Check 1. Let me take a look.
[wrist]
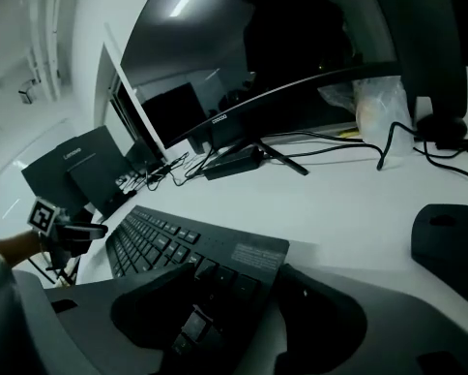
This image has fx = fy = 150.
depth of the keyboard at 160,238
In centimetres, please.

14.4 cm

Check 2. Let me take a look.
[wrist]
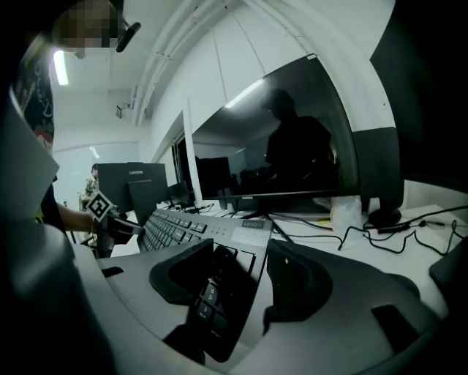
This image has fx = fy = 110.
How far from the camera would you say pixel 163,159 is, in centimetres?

199.9 cm

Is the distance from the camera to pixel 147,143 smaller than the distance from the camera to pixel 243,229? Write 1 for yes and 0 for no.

0

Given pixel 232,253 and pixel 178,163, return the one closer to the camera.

pixel 232,253

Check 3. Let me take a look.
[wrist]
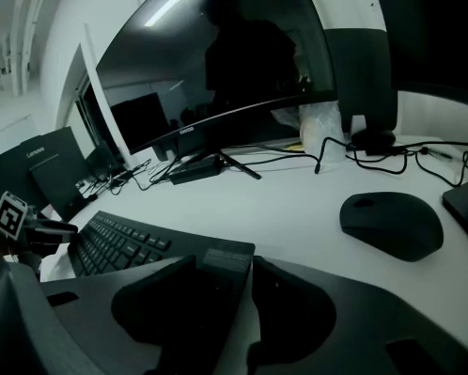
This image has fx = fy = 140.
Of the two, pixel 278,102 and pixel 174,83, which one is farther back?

pixel 174,83

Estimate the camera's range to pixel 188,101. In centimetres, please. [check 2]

91.5 cm

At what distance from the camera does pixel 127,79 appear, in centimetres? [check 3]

27.6 cm

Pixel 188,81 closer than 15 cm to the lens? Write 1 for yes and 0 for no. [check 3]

0

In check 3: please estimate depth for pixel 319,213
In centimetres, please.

15.3 cm

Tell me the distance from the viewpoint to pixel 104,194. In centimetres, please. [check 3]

50.7 cm

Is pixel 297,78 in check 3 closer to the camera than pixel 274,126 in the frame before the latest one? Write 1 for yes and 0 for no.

1

